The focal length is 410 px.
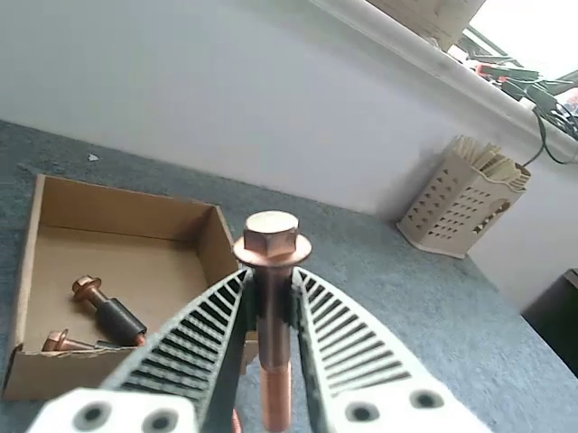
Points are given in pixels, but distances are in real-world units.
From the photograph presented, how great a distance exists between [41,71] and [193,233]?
0.222 meters

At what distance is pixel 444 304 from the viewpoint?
1.905 ft

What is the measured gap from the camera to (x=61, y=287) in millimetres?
303

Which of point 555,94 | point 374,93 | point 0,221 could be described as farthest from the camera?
point 555,94

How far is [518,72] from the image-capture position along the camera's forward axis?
662 millimetres

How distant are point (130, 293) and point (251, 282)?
0.239 meters

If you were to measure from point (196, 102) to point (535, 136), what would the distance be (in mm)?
595

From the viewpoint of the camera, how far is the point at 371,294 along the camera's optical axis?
1.657 ft

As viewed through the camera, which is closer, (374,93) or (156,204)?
(156,204)

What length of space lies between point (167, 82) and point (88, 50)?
0.269 feet

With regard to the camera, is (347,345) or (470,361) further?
(470,361)

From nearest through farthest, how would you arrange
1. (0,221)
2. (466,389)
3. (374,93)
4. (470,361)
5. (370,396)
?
(370,396), (0,221), (466,389), (470,361), (374,93)

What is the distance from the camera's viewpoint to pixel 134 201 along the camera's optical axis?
354mm

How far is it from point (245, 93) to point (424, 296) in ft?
1.193

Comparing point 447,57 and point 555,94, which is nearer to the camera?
point 447,57

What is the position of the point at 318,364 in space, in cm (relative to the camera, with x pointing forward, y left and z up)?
(8.9, -0.7, -3.2)

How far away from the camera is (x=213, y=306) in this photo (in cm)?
11.0

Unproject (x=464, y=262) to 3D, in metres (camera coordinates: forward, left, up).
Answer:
(0.756, -0.326, -0.085)

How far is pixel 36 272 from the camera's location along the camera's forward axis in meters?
0.303

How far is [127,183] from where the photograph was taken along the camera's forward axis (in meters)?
0.450

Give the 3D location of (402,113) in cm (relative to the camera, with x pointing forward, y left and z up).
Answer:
(59.0, -16.5, 14.9)

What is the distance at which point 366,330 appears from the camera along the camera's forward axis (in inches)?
3.80

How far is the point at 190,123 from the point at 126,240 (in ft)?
0.598
